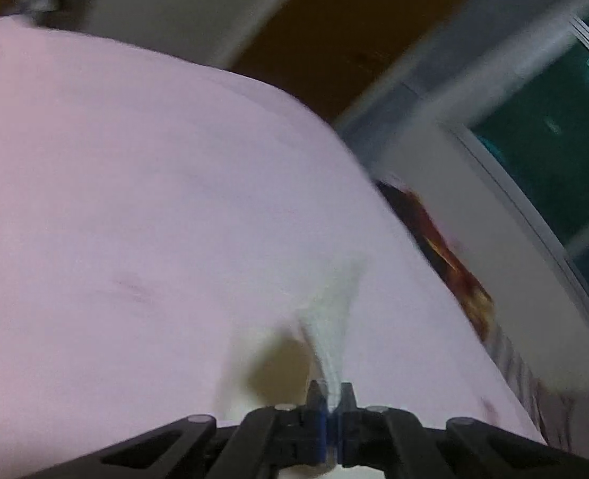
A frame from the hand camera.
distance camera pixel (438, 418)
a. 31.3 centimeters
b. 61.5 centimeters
a
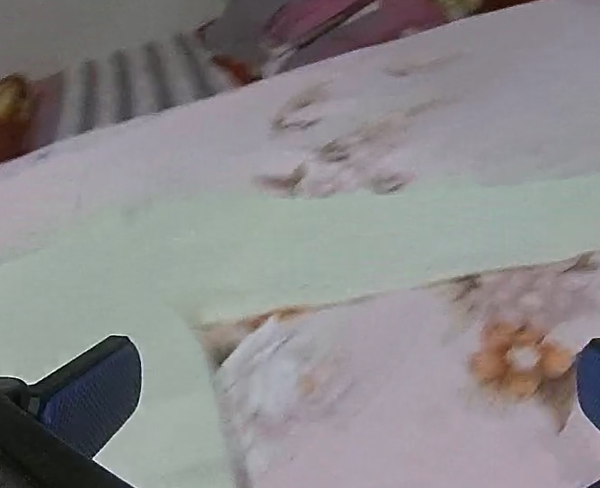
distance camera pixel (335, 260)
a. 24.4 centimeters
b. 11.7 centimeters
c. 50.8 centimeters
c
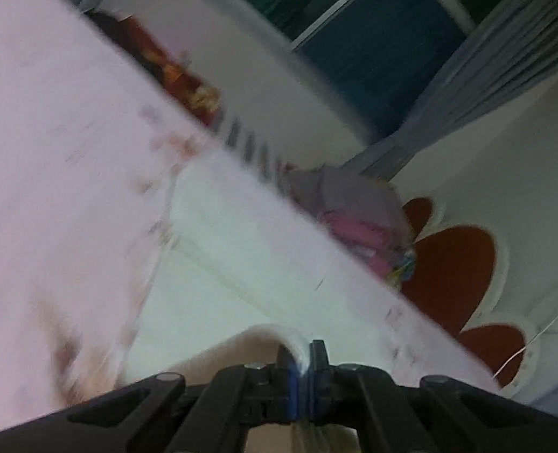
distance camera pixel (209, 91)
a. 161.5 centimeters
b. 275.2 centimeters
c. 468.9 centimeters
a
